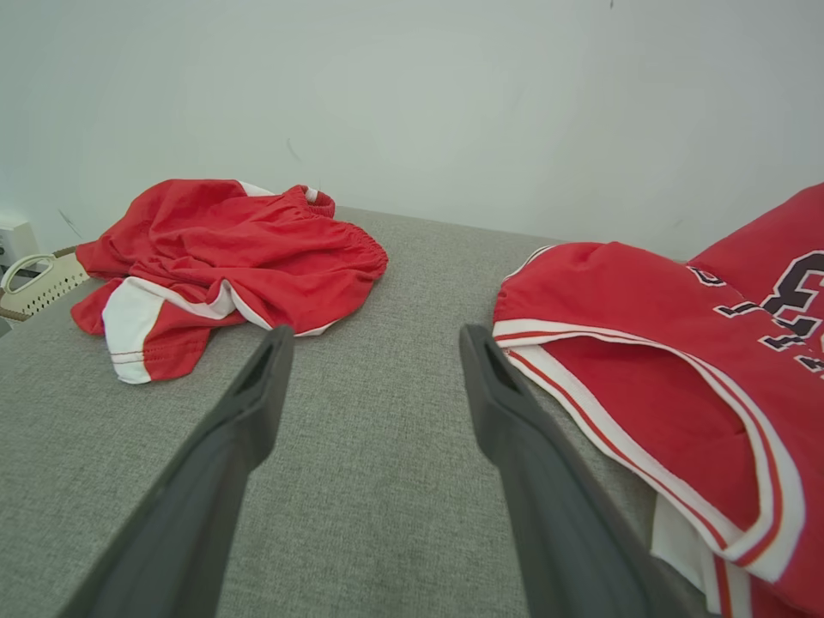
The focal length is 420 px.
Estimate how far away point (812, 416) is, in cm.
18.0
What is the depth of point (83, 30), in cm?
57.5
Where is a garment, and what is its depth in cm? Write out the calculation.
Location: (223, 254)
Edges: (72, 309), (351, 224)
Size in the image = sqrt((351 - 72)**2 + (309 - 224)**2) = 292 px
Actual size ~ 19.2 cm
Depth = focal length * actual size / size in the image = 420 * 19.2 / 292 = 27.6 cm
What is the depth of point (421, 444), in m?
0.201
